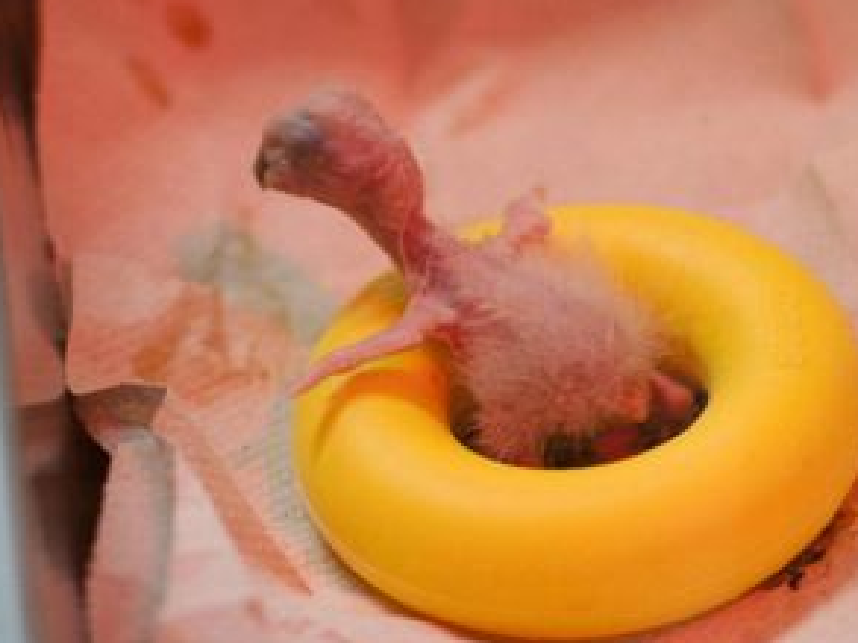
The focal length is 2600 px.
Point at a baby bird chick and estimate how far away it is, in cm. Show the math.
Location: (483, 303)
Edges: (271, 121), (647, 444)
Span in the image = √((647 − 271)² + (444 − 121)²) = 496 px
Real span ≈ 7.9 cm
Depth = focal length × real span / span in the image = 2600 × 7.9 / 496 = 41.4 cm
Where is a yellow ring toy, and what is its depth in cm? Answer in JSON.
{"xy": [615, 506], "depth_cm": 37.4}
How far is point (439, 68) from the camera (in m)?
0.495
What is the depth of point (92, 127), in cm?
46.1
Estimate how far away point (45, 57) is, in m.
0.460
